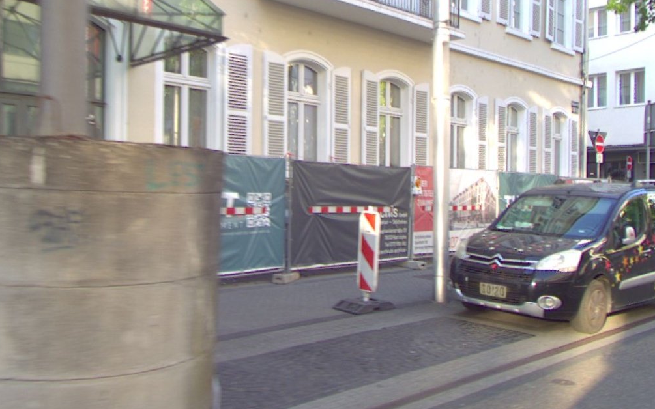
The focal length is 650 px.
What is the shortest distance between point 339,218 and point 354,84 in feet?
9.95

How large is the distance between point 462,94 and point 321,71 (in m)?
5.17

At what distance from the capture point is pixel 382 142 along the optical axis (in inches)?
559

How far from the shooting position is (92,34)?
4.38m

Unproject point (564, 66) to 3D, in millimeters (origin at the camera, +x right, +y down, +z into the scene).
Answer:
(6879, -3933, 19952)

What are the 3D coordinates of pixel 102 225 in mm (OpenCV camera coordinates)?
(-1260, 112, 3504)

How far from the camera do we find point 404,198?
1303cm

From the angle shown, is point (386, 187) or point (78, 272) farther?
point (386, 187)

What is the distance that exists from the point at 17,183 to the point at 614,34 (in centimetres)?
3333

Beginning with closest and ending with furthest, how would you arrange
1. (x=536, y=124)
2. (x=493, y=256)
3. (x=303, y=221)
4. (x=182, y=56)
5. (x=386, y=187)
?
(x=493, y=256)
(x=182, y=56)
(x=303, y=221)
(x=386, y=187)
(x=536, y=124)

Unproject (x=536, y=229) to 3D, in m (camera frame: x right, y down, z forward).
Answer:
(2.65, 0.30, 8.72)

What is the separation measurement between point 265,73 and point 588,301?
20.5ft

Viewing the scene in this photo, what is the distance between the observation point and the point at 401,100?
14593mm

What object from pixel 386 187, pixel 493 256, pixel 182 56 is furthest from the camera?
pixel 386 187

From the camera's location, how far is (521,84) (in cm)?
1806

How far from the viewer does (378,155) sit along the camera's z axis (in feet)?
44.7

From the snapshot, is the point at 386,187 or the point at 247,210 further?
the point at 386,187

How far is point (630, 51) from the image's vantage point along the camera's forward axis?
104 feet

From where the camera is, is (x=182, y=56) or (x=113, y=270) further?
(x=182, y=56)

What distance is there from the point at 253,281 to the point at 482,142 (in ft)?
28.3

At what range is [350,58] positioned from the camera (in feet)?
42.7

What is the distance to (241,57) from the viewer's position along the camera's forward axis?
1080cm

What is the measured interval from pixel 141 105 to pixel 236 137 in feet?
5.94
